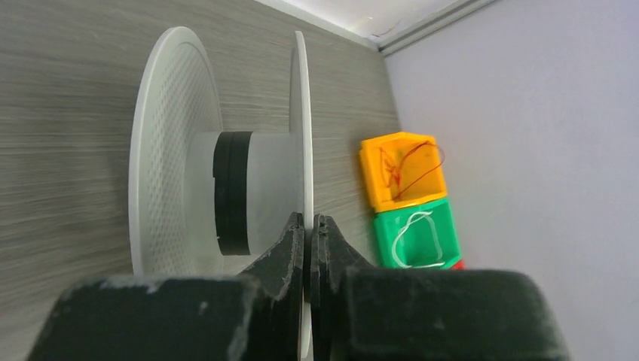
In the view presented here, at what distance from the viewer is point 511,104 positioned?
2.035ft

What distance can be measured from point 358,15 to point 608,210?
0.554 metres

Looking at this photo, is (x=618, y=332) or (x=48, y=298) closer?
(x=48, y=298)

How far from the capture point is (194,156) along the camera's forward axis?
18.0 cm

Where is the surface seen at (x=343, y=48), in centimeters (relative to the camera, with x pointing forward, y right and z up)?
(59.5, 4.5, 24.4)

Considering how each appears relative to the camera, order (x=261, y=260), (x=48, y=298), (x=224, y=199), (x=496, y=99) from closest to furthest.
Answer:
1. (x=261, y=260)
2. (x=224, y=199)
3. (x=48, y=298)
4. (x=496, y=99)

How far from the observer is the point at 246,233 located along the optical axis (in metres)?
0.178

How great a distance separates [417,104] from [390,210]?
0.324 metres

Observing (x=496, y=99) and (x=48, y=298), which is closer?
(x=48, y=298)

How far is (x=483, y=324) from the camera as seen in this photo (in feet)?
0.099

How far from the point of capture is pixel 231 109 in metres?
0.372

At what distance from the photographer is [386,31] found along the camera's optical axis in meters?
0.697

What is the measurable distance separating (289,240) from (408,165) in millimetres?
575

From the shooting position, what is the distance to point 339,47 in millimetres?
584

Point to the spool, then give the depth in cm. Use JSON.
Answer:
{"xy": [173, 150], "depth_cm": 16.0}

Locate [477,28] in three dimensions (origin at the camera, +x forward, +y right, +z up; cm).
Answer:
(64.2, 31.4, 30.4)

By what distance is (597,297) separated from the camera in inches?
22.37

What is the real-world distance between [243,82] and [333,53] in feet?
0.757
